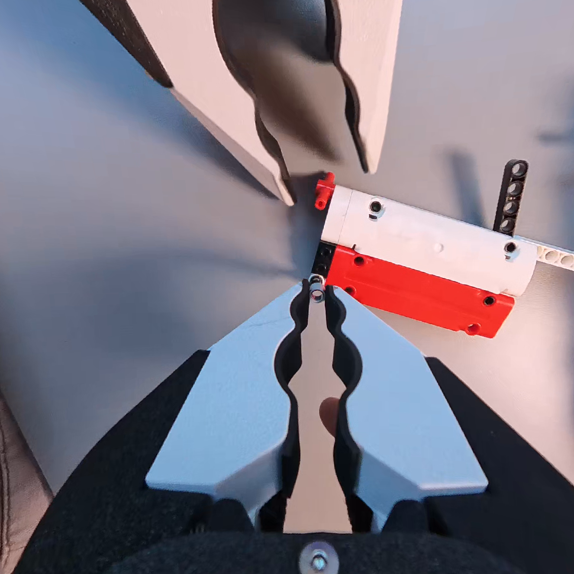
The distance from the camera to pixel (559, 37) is 0.161 m.
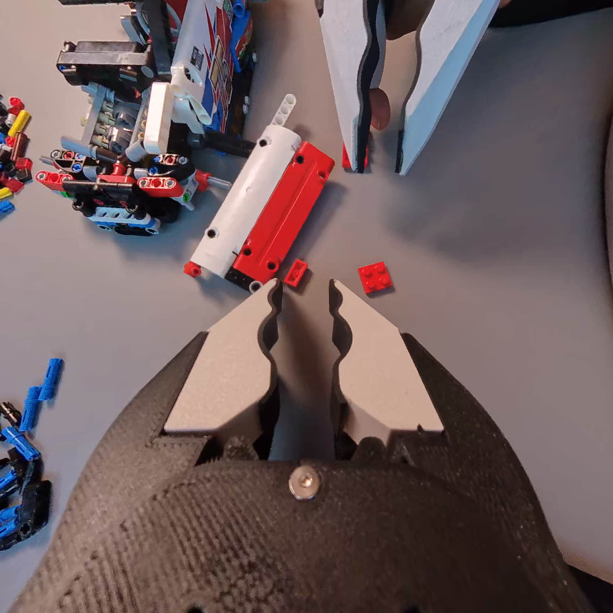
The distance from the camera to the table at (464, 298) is 0.150 m.
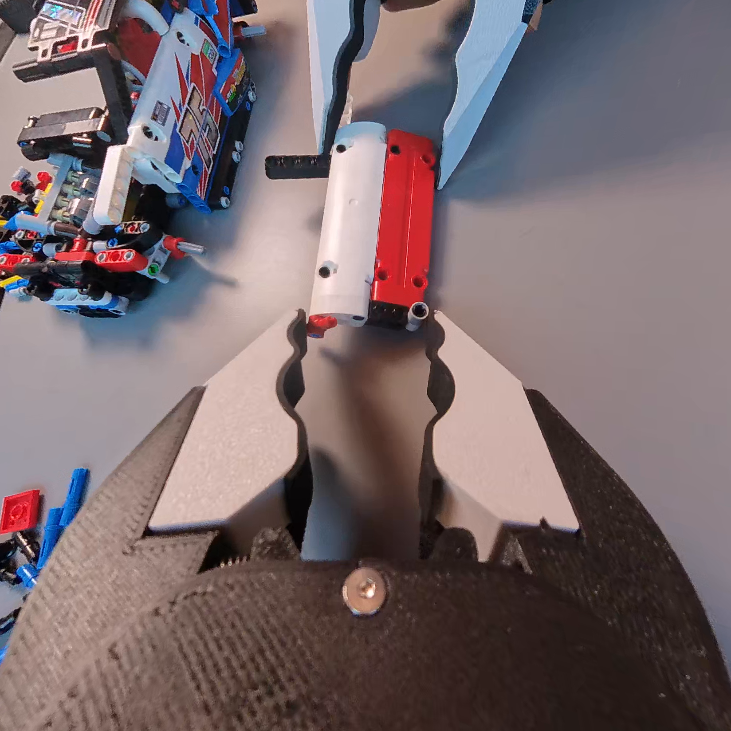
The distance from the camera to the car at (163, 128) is 0.166 m.
